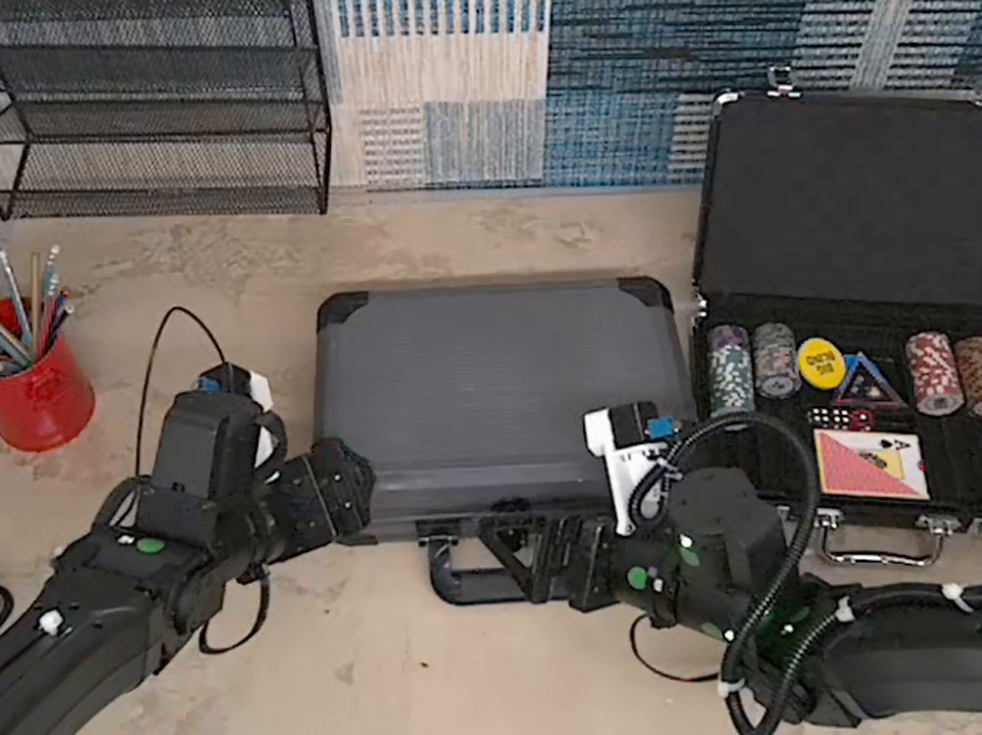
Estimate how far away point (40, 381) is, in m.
0.968
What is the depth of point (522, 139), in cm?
122.3
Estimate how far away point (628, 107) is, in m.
1.193
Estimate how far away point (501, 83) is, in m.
1.165
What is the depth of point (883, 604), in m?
0.651
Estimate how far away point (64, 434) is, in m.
1.047
